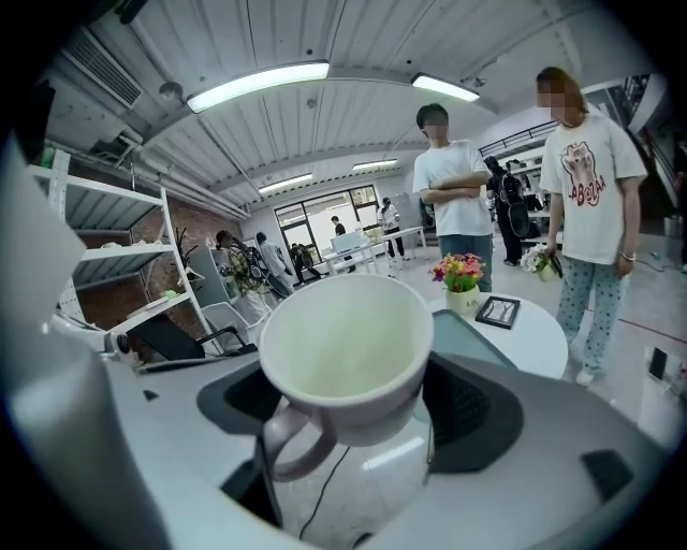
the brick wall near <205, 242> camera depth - 1.90 m
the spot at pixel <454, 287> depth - 0.48 m
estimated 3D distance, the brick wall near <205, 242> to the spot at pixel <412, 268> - 3.68 m
